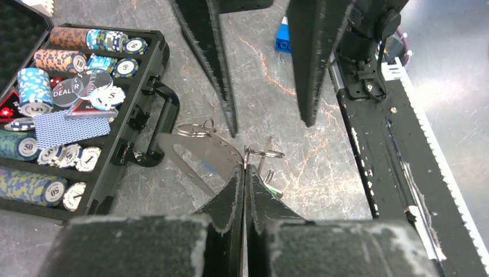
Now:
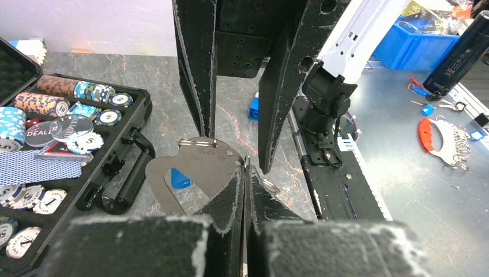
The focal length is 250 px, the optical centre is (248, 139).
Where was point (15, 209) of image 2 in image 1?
[61, 167]
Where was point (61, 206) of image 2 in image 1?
[98, 163]
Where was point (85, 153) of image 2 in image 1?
[109, 109]
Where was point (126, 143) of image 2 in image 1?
[148, 94]
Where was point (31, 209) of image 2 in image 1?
[74, 167]
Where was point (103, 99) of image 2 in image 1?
[117, 48]
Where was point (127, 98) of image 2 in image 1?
[141, 43]
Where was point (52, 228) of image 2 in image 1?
[94, 184]
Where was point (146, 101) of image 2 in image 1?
[161, 44]
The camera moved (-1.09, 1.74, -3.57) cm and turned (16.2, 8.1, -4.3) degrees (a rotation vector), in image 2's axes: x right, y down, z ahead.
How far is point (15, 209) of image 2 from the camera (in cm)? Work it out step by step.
Match in image 1: (61, 167)
Lens distortion: small
With the camera's turn undone = (61, 167) rotated by (-16.2, -8.1, 4.3) degrees = (-24, 233)
Parallax in x = -24 - 15 = -39 px
Pixels from centre = -24 - 248 = -272 px
Depth = (focal length * move right - pixels from centre * move ahead) / parallax = (250 * (-1.09) - (-272) * (-3.57)) / (-39) = (-272.5 - 971.04) / (-39) = -1243.54 / (-39) = 31.9 cm
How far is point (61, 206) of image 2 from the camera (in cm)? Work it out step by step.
Match in image 1: (98, 163)
Lens distortion: small
With the camera's turn undone = (98, 163) rotated by (-16.2, -8.1, 4.3) degrees = (27, 230)
Parallax in x = 27 - 61 = -34 px
Pixels from centre = 27 - 248 = -221 px
Depth = (focal length * move right - pixels from centre * move ahead) / parallax = (250 * (-1.09) - (-221) * (-3.57)) / (-34) = (-272.5 - 788.97) / (-34) = -1061.47 / (-34) = 31.2 cm
